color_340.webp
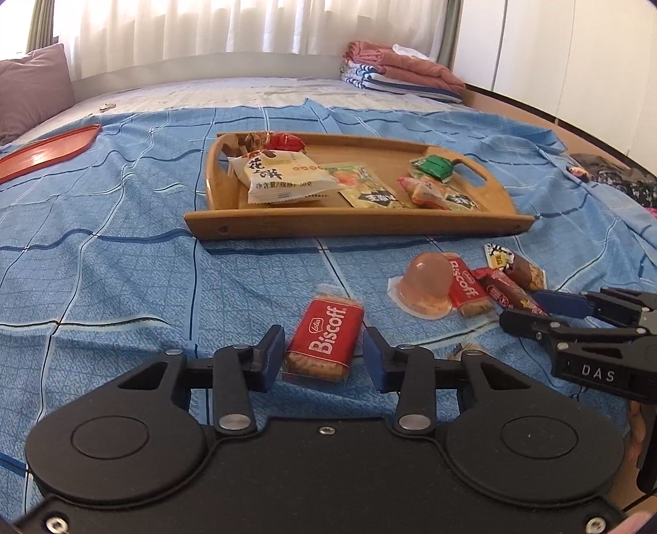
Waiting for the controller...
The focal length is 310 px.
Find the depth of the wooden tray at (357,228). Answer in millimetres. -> ~265 millimetres
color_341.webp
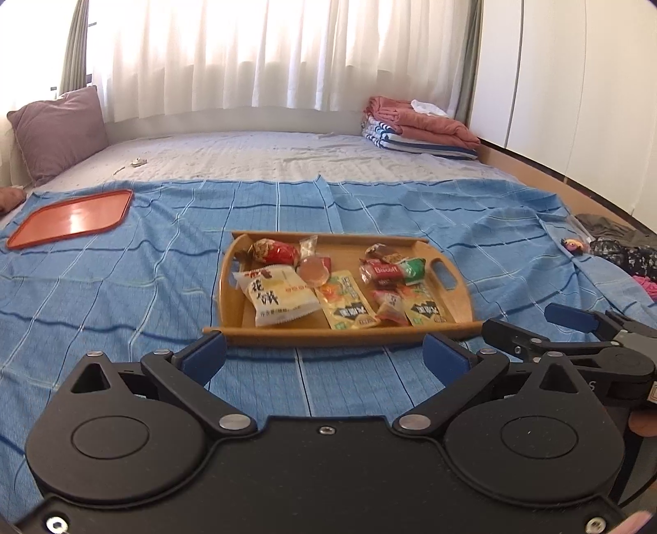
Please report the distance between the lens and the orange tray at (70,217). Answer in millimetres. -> ~572 millimetres
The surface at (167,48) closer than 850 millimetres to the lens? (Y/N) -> N
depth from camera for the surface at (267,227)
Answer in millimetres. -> ~610 millimetres
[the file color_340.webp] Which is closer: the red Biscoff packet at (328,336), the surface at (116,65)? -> the red Biscoff packet at (328,336)
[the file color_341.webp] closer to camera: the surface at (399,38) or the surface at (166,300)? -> the surface at (166,300)
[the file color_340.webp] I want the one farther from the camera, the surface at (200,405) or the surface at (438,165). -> the surface at (438,165)
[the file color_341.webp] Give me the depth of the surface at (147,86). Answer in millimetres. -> ~1265 millimetres
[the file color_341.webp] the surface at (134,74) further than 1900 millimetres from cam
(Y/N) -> N
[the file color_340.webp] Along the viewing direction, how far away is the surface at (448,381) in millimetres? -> ~89 millimetres
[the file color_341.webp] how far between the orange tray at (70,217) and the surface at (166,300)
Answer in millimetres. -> ~504 millimetres
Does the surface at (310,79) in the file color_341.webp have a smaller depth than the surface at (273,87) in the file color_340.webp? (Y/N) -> N
